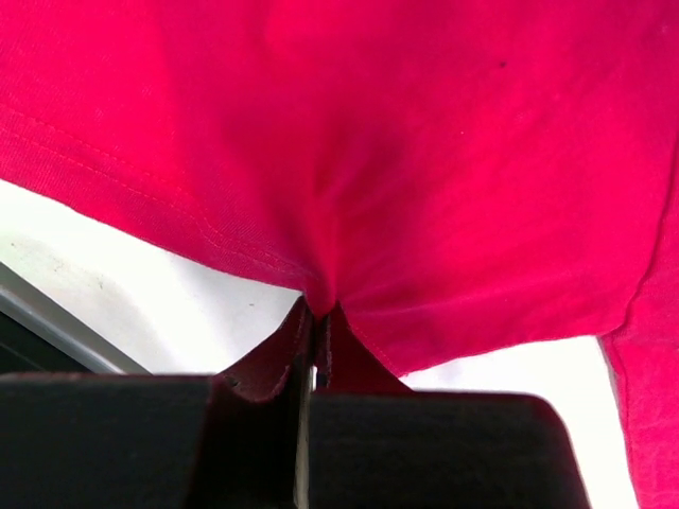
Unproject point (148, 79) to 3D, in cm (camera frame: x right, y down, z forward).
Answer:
(-4.9, -4.6, 10.5)

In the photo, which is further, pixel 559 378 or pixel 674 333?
pixel 559 378

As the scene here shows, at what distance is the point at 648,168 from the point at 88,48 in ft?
0.507

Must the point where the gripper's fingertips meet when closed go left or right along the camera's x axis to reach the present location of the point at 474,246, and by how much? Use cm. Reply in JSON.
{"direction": "right", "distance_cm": 5.1}

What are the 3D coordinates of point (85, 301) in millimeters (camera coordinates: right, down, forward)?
(-94, 17, 153)

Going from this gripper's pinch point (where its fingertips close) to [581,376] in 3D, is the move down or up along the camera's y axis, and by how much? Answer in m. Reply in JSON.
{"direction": "down", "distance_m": 0.035}

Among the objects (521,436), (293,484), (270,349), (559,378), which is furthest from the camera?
(559,378)

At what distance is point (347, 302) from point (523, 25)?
97mm

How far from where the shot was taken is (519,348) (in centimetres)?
16.8

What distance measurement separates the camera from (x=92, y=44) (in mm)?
100

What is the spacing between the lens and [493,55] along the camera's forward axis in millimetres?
102

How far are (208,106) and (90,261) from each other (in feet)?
0.237

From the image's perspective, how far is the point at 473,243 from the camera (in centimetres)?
13.6

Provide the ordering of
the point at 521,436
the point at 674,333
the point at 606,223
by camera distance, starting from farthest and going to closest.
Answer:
the point at 674,333, the point at 606,223, the point at 521,436

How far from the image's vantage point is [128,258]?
0.460 feet

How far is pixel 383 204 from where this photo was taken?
129 millimetres

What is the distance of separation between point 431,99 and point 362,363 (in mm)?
71

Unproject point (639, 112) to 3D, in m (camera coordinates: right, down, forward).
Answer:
(0.081, -0.039, 0.110)

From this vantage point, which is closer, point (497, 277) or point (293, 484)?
point (293, 484)

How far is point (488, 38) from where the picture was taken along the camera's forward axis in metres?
0.100

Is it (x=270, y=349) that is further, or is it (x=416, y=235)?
(x=416, y=235)

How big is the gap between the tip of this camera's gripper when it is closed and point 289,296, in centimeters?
1.2

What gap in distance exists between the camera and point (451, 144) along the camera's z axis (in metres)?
0.118

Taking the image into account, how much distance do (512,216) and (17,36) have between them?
0.141 m

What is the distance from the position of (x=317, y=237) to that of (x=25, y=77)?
8.7cm

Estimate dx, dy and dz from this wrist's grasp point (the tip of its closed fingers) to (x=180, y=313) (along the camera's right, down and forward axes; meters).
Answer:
(-0.054, 0.004, 0.008)

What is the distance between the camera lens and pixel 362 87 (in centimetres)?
10.9
